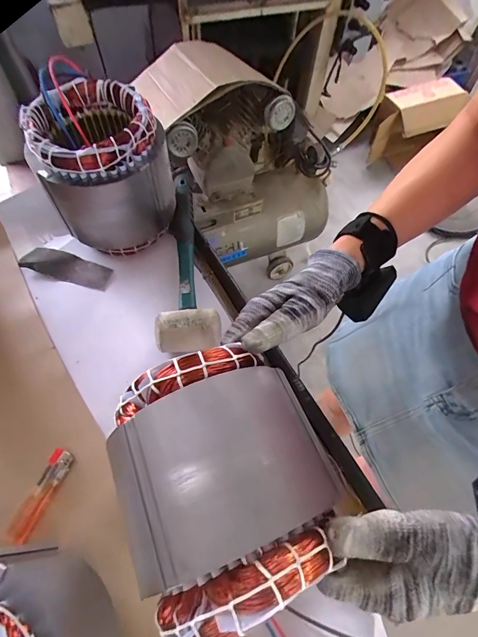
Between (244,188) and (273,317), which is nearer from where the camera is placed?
(273,317)

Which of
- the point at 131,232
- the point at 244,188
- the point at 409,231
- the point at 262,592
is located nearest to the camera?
the point at 262,592

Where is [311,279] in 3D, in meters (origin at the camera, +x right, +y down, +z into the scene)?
(0.063, -0.034, 0.303)

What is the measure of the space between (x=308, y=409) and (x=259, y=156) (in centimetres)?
128.9

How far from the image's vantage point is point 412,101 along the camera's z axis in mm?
1723

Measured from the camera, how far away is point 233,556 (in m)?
0.184

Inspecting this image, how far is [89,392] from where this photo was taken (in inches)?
14.99

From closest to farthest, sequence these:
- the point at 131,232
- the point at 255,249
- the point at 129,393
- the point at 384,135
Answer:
the point at 129,393 < the point at 131,232 < the point at 255,249 < the point at 384,135

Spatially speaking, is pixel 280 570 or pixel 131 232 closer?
pixel 280 570

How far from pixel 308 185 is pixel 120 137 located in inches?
41.53

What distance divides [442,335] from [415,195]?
0.530 ft

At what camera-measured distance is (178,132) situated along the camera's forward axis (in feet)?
2.574

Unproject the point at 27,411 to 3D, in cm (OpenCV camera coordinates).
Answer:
(-23.4, 10.2, 37.5)

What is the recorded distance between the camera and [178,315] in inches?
15.10

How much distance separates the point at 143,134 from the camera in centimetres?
36.7

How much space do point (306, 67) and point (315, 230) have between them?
1.917 feet

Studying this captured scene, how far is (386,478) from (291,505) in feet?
1.165

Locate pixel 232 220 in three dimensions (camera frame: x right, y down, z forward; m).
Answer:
(-0.020, -0.316, 1.104)

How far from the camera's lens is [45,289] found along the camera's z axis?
0.444 metres

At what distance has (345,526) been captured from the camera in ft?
0.676

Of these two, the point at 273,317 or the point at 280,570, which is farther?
the point at 273,317

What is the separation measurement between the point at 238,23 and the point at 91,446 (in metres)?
1.310

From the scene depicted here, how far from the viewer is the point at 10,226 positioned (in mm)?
475
